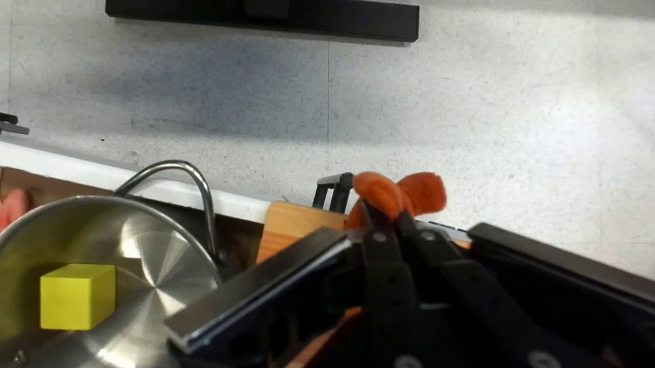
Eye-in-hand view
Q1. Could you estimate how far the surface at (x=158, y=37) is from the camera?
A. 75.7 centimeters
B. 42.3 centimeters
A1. A.

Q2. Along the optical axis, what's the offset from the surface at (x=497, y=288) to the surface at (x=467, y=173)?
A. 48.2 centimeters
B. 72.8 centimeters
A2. B.

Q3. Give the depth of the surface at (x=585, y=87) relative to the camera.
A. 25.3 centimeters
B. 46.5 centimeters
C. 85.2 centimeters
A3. C.

